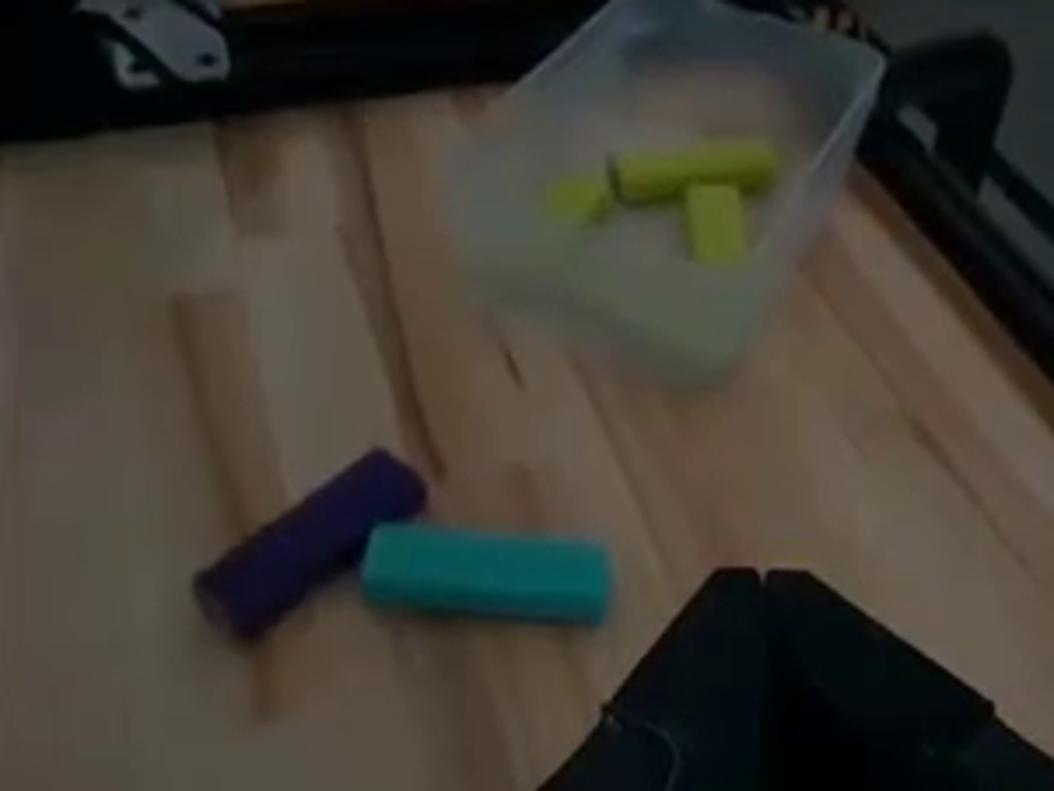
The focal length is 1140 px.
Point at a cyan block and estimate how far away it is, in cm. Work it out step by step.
Position in the image: (484, 575)
Endpoints: (362, 563), (610, 584)
Size in the image = sqrt((610 - 362)^2 + (584 - 563)^2) = 249 px
Actual size: about 7.6 cm
Depth = focal length * actual size / size in the image = 1140 * 7.6 / 249 = 34.8 cm
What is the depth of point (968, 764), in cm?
6.7
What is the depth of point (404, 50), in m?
0.570
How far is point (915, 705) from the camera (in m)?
0.075
